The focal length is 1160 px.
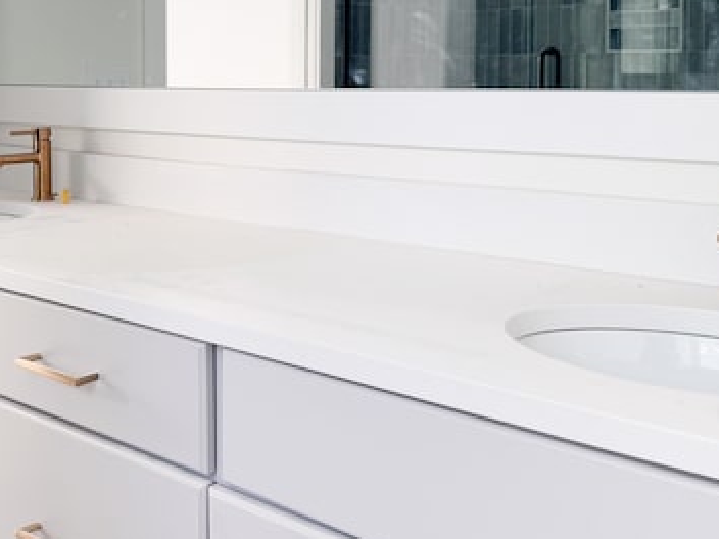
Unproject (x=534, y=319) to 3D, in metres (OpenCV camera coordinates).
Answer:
(0.18, 0.05, 1.23)

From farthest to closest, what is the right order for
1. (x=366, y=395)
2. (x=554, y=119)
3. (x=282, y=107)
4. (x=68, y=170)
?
1. (x=68, y=170)
2. (x=282, y=107)
3. (x=554, y=119)
4. (x=366, y=395)

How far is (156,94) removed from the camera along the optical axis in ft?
6.72

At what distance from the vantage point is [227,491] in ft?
3.84

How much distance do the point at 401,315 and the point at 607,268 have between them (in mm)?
385

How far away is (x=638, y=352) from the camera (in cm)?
126

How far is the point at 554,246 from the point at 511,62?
0.81 feet

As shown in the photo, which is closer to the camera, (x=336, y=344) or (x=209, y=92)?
(x=336, y=344)

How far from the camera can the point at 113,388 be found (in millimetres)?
1290

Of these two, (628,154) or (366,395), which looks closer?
(366,395)

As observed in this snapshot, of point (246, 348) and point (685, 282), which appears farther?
point (685, 282)

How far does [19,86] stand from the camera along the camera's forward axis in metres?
2.31

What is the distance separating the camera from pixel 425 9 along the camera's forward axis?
1.62m

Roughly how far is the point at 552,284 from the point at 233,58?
0.77 meters

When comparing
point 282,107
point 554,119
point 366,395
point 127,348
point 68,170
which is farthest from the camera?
point 68,170

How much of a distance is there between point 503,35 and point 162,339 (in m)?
0.63

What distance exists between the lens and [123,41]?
213 cm

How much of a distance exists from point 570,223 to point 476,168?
17cm

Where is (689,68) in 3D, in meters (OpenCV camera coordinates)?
(0.38, -0.23, 1.38)

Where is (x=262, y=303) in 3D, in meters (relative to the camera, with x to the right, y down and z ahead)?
(-0.10, 0.04, 1.24)

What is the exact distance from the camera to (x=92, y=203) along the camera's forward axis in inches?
85.8

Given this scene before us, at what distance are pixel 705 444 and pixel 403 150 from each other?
3.09ft

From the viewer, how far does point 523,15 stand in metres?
1.51
